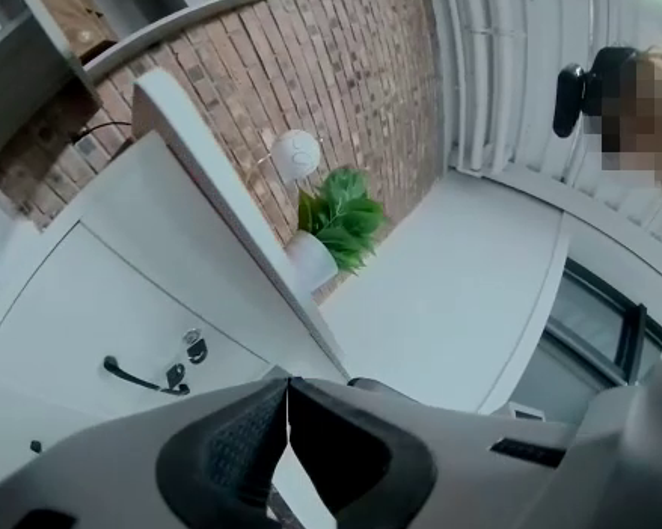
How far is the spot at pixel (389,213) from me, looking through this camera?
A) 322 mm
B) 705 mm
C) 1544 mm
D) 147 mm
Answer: C) 1544 mm
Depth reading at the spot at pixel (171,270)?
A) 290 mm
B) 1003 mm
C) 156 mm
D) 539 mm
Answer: C) 156 mm
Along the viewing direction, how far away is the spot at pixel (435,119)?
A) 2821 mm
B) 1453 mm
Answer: B) 1453 mm
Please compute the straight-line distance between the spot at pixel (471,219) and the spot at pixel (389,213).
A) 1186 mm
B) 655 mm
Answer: B) 655 mm
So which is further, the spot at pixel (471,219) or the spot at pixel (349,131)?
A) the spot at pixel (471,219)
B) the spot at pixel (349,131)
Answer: A) the spot at pixel (471,219)
